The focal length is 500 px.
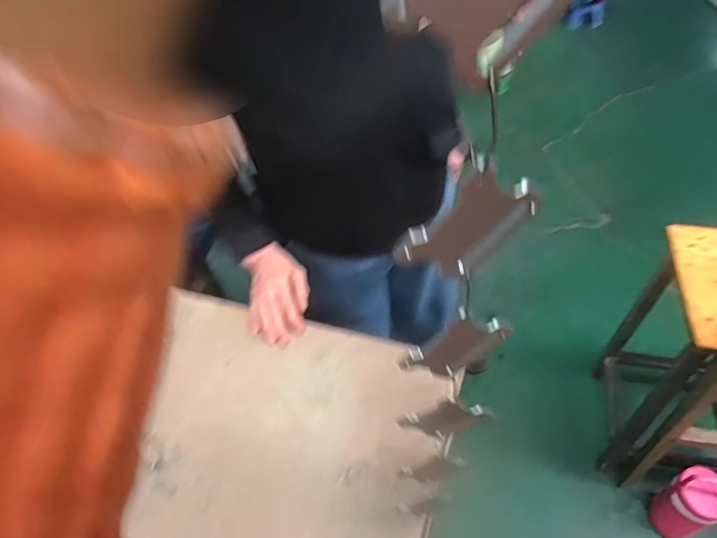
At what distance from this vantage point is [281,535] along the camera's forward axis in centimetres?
55.2

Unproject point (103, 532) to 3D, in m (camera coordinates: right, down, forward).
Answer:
(-0.050, 0.052, 0.104)

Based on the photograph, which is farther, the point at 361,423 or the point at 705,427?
the point at 705,427

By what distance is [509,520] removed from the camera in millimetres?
1251

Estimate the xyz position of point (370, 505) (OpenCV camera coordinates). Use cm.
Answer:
(1.4, 26.1, 55.8)

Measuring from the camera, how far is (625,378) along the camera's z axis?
1.364 meters

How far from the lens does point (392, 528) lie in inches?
21.31

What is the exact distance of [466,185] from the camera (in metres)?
0.172

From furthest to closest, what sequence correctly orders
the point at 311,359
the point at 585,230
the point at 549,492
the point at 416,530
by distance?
the point at 585,230, the point at 549,492, the point at 311,359, the point at 416,530

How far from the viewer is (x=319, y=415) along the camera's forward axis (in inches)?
25.36

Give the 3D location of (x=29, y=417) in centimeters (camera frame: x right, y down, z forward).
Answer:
(-4.1, 1.9, 6.7)

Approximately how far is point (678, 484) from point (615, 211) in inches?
39.64

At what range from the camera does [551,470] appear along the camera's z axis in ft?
4.272

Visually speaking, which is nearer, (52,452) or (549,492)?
(52,452)

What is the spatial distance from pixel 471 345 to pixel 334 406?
0.424 metres

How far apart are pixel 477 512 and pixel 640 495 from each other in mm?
427

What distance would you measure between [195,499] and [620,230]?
171.4cm

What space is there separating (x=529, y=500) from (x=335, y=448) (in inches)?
35.48

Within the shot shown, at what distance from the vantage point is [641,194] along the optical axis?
5.536ft

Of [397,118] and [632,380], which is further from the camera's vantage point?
[632,380]

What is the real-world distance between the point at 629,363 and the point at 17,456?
154.7 centimetres

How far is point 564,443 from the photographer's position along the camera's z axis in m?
1.323

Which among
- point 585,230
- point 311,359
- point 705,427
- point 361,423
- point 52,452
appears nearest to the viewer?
point 52,452
